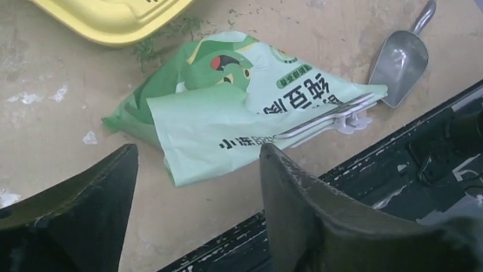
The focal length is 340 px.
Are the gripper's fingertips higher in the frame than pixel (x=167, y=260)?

Yes.

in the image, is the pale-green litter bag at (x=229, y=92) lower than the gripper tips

No.

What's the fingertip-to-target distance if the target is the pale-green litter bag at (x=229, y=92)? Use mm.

202 millimeters.

